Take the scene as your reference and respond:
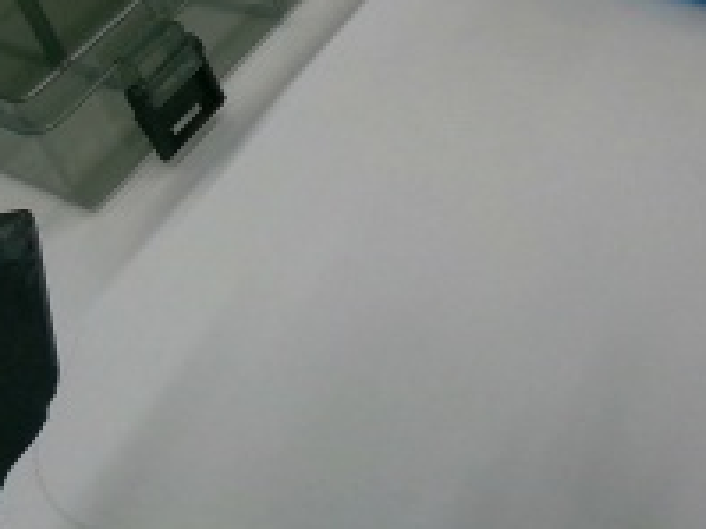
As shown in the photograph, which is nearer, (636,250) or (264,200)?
(636,250)

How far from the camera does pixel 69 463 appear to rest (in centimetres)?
17.0

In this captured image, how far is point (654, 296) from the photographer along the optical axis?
0.172 metres

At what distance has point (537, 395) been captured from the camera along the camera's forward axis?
0.162 m

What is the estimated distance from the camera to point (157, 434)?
0.561ft

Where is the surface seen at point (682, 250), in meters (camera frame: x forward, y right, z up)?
(0.179, 0.076, 0.003)

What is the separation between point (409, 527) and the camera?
148 mm

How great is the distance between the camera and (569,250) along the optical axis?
18.4cm

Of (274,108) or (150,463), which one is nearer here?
(150,463)

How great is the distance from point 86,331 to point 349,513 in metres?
0.085

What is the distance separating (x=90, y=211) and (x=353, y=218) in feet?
0.256

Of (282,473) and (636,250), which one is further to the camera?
(636,250)

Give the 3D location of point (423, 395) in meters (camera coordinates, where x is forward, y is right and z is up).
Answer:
(0.166, 0.015, -0.028)

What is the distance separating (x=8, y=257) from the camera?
8.5cm

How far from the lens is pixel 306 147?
8.77 inches

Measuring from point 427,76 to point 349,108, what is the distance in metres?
0.026

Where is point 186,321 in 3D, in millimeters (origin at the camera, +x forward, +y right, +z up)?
(190, -41, -14)

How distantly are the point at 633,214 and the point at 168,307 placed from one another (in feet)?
0.384

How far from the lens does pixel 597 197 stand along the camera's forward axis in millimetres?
193

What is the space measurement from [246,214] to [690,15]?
5.68 inches

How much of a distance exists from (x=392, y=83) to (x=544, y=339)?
10.1 cm

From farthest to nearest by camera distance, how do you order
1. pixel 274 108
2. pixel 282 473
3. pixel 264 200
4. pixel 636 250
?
pixel 274 108 → pixel 264 200 → pixel 636 250 → pixel 282 473

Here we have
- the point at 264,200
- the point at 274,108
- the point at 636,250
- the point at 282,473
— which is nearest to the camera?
the point at 282,473
